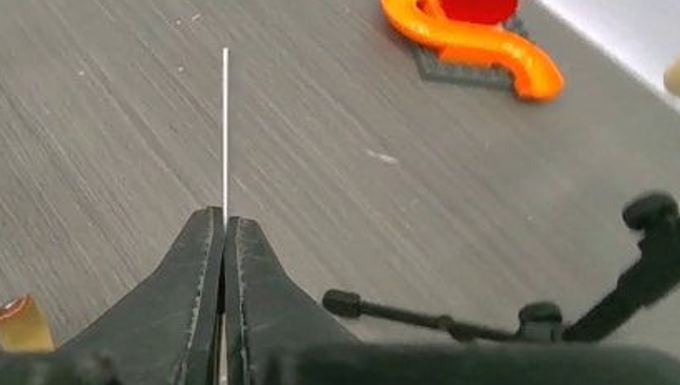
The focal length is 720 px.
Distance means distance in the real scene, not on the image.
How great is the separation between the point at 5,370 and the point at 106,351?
0.046m

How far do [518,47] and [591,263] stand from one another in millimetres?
194

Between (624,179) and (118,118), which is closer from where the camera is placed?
(118,118)

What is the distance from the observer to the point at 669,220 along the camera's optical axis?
1.048 ft

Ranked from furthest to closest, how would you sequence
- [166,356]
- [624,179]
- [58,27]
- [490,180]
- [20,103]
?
[624,179]
[490,180]
[58,27]
[20,103]
[166,356]

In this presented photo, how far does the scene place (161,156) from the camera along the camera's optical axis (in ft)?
1.480

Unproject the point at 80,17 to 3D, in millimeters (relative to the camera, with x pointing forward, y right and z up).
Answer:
(509, -195, 132)

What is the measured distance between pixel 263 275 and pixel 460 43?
522 mm

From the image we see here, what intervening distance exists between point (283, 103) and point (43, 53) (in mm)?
175

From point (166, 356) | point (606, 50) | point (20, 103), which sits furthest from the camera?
point (606, 50)

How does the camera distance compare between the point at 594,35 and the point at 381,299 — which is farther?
the point at 594,35

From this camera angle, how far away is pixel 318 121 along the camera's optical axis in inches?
20.64

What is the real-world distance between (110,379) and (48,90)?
46.2cm

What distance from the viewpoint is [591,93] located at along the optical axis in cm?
67.2

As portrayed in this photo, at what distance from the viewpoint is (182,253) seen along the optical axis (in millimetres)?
115

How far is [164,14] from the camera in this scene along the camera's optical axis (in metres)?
0.546

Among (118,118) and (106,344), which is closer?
(106,344)

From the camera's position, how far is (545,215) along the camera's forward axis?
54.2 centimetres

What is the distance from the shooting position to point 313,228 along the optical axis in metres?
0.457

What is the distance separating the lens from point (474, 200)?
52.6 centimetres

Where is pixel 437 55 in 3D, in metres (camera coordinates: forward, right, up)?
(0.611, 0.079, 0.116)

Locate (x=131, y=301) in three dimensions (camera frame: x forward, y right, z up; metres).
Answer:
(0.094, -0.028, -0.015)

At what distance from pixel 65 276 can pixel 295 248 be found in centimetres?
13.9
